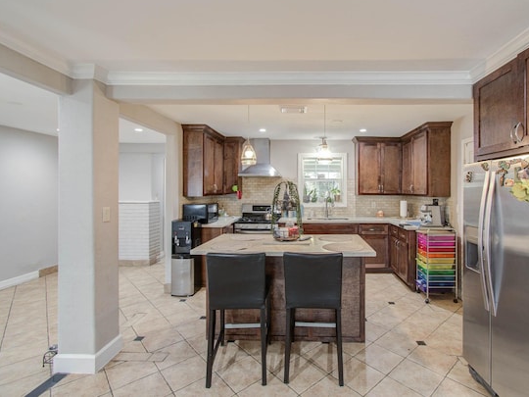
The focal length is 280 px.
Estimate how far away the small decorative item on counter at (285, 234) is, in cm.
291.6
